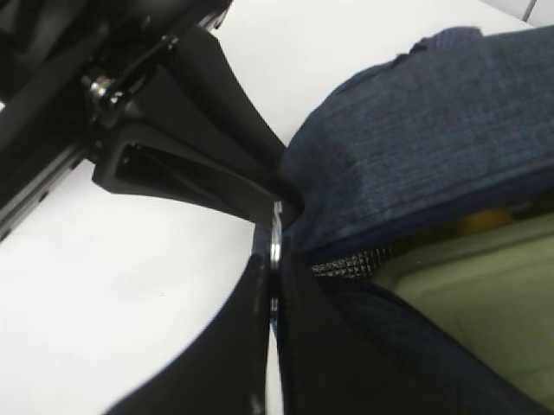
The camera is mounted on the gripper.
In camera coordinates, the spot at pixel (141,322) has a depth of 30.8 centimeters.
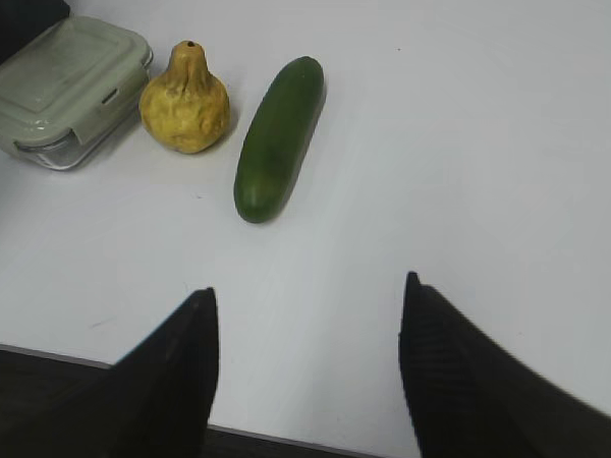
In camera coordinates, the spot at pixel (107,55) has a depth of 41.8 centimeters.
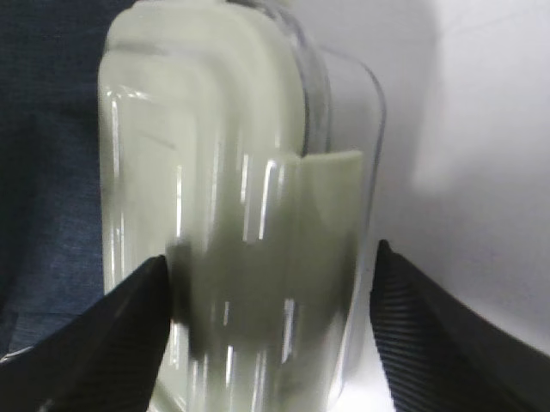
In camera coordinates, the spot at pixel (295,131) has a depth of 8.8 centimeters.
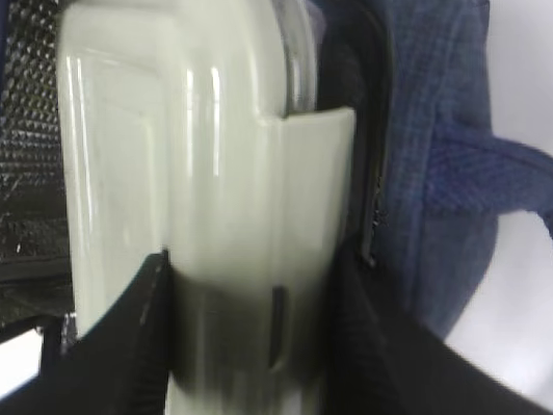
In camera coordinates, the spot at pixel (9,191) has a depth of 21.2 centimeters.
